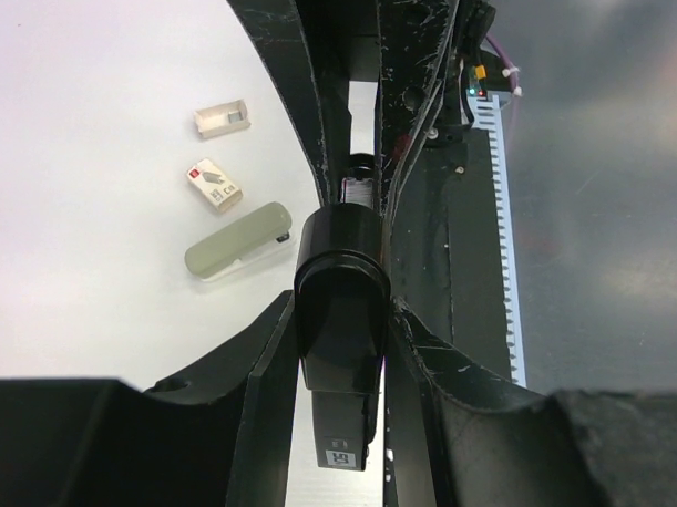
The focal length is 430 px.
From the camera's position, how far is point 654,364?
407 mm

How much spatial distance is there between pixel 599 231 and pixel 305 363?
0.427 m

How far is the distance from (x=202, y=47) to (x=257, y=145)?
0.518ft

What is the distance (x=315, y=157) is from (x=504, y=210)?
13.39 inches

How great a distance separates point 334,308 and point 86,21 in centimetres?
59.3

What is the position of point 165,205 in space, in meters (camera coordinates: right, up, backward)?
(-0.180, 0.050, -0.449)

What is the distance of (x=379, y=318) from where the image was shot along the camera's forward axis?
0.124 metres

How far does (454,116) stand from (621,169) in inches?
7.69

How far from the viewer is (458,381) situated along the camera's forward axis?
0.252 ft

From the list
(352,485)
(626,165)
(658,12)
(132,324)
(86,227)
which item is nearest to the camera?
(352,485)

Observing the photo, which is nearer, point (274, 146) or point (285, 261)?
point (285, 261)

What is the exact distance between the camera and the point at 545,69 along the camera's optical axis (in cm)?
52.4

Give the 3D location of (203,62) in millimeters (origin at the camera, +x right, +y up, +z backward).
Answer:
(-162, 228, -513)

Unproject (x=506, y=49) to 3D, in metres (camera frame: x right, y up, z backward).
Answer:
(0.210, 0.254, -0.533)

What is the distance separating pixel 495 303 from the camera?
0.423m

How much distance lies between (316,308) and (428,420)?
58mm

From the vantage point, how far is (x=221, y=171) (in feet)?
1.464

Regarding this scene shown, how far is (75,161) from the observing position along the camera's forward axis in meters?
0.463

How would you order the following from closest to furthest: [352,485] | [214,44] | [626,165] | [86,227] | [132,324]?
1. [352,485]
2. [132,324]
3. [86,227]
4. [626,165]
5. [214,44]

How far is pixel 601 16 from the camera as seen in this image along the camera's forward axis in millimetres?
555

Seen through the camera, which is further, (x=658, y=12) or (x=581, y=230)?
(x=658, y=12)

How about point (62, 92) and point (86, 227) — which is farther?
point (62, 92)

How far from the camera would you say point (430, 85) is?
0.460 feet
